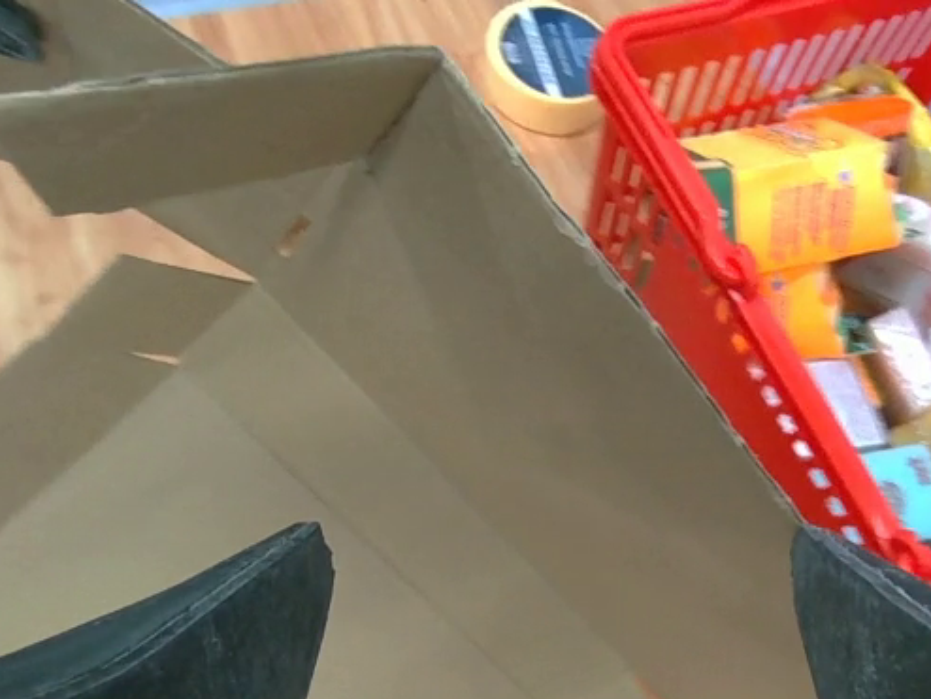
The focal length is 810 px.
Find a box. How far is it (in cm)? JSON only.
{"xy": [794, 174], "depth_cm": 44.8}
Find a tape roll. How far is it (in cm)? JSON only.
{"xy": [543, 36], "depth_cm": 65.3}
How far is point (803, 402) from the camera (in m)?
0.359
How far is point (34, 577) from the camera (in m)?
0.373
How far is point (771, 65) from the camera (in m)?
0.476
